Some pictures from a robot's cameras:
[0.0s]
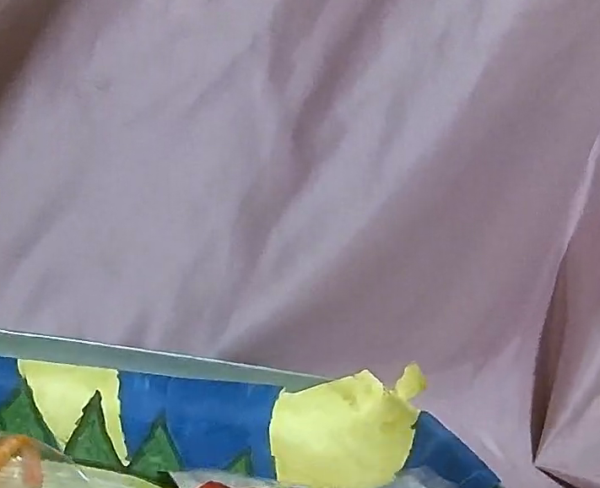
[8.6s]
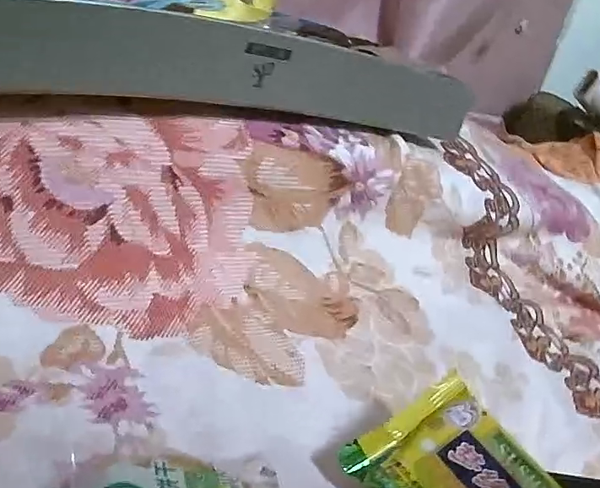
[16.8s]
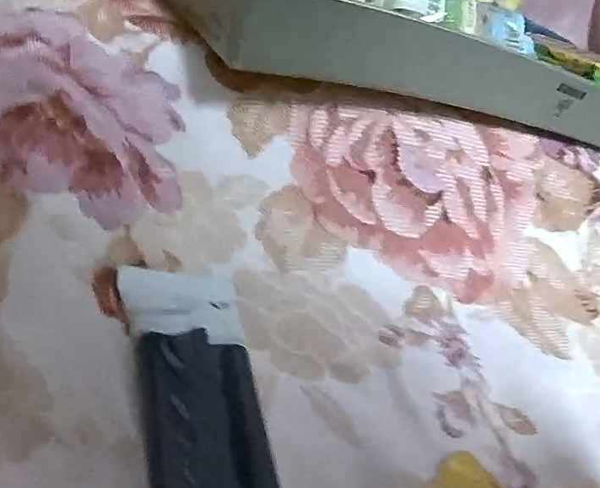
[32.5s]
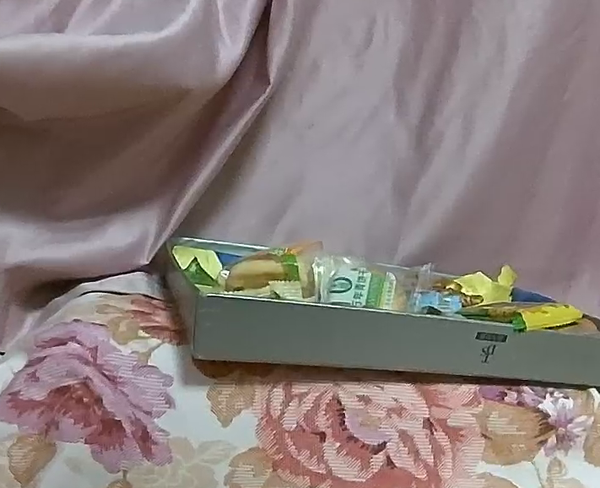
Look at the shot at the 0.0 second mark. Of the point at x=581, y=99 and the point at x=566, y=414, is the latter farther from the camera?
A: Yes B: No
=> A: Yes
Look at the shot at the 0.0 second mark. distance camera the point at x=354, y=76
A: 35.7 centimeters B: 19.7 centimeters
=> A: 35.7 centimeters
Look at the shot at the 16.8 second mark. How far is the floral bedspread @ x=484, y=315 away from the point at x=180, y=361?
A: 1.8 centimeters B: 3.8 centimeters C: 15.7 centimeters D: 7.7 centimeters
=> C: 15.7 centimeters
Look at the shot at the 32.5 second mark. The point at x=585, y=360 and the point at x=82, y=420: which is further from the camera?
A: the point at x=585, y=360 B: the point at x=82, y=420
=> A: the point at x=585, y=360
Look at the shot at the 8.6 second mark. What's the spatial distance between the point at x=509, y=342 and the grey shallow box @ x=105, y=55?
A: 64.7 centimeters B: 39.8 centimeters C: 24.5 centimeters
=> C: 24.5 centimeters
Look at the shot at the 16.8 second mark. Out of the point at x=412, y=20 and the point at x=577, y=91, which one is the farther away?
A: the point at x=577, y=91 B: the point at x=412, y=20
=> A: the point at x=577, y=91
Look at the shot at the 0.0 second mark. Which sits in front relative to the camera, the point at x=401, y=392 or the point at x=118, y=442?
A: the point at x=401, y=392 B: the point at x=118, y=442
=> B: the point at x=118, y=442
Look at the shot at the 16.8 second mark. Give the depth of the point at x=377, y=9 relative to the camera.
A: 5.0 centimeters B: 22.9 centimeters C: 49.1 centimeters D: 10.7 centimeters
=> B: 22.9 centimeters
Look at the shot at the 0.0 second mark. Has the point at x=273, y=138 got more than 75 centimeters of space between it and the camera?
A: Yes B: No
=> B: No
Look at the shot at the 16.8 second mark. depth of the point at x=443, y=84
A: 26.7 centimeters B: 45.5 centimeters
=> A: 26.7 centimeters
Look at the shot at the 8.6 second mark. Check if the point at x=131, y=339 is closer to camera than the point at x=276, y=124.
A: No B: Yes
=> B: Yes
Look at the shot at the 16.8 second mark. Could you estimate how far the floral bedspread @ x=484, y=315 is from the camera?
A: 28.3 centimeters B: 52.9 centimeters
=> A: 28.3 centimeters
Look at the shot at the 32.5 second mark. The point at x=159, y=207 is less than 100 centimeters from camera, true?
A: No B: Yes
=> B: Yes
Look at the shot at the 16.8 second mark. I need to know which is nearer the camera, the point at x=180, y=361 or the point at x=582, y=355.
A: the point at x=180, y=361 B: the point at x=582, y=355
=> A: the point at x=180, y=361
